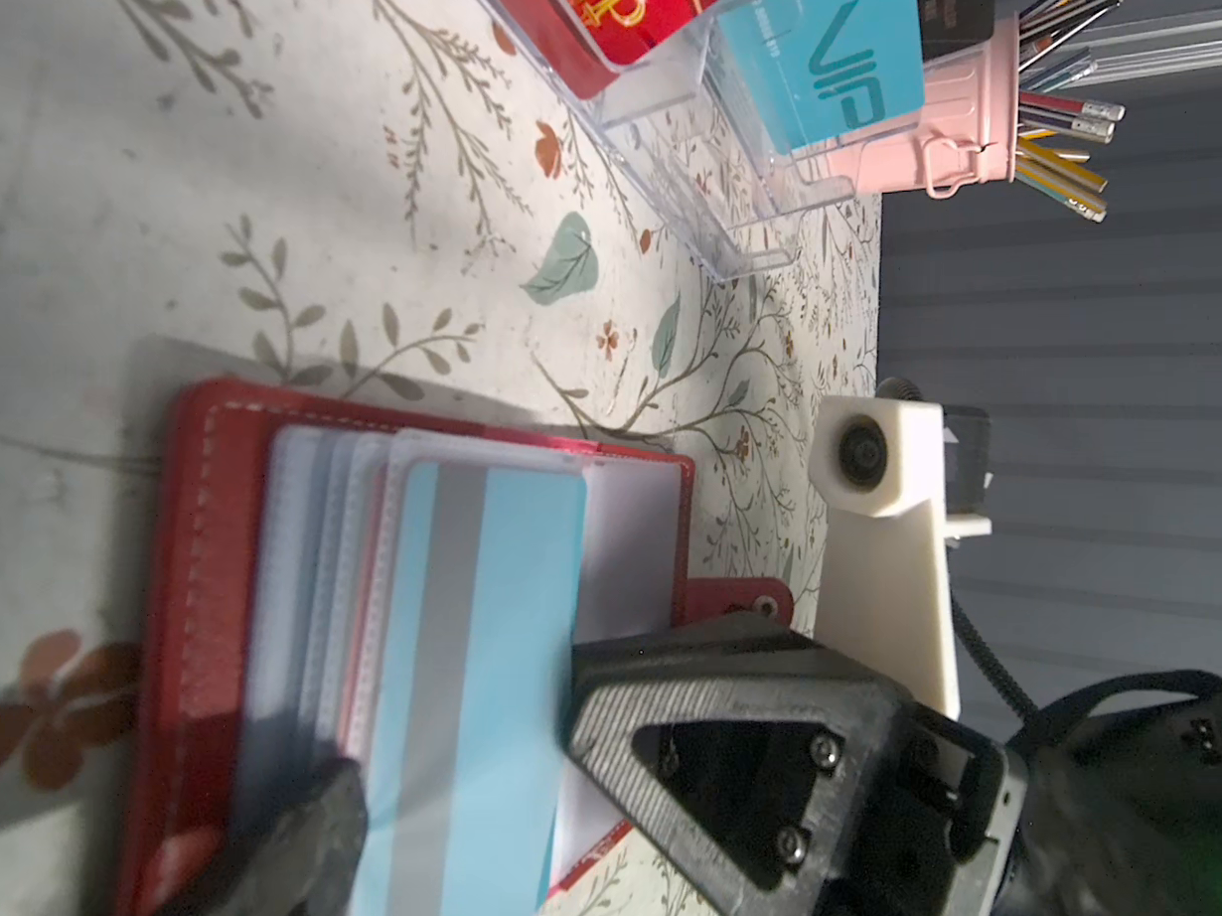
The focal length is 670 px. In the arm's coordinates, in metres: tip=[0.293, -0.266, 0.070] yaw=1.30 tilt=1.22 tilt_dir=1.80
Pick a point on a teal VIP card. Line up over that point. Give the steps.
Teal VIP card: pixel (824, 41)
Spot straight below the gripper: (433, 742)
Offset right in the image ≈ 0.116 m
Offset up in the image ≈ 0.157 m
Image right, in the arm's axes = (cos(yaw), sin(yaw)) = (cos(1.30), sin(1.30)) = (0.267, 0.964)
Image up, in the arm's axes = (-sin(yaw), cos(yaw)) = (-0.964, 0.267)
Move = offset right · image right + offset up · image up = 0.116 · (0.267, 0.964) + 0.157 · (-0.964, 0.267) = (-0.120, 0.154) m
Target = tip + move = (0.293, -0.266) + (-0.120, 0.154) = (0.173, -0.112) m
Distance to move = √((-0.120)² + 0.154²) = 0.195 m
Already lined up (within 0.02 m)? 0.195 ≥ 0.02, so no
